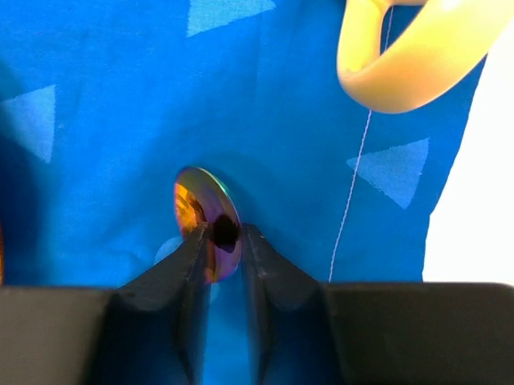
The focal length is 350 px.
The mug seen at (467, 3) lies at roughly 55 mm from the camera.
The side of the gripper that the mug seen at (467, 3) is on is the right.
